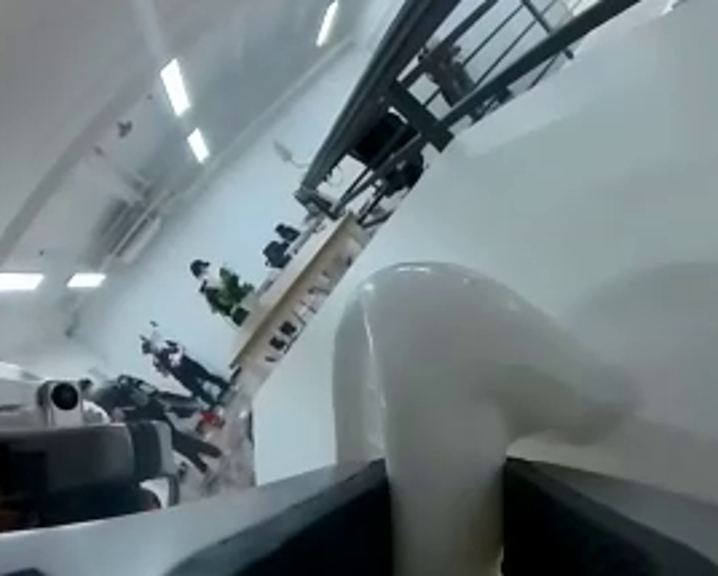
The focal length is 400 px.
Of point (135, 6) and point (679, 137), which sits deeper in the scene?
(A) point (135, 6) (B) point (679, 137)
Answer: (A)
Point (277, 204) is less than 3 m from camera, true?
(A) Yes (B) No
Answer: (B)
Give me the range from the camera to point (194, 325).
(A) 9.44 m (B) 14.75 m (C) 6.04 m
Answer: (C)
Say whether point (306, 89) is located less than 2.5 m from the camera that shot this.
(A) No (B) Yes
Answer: (A)
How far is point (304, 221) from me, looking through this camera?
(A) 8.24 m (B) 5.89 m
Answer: (B)
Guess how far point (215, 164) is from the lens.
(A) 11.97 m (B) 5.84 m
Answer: (B)
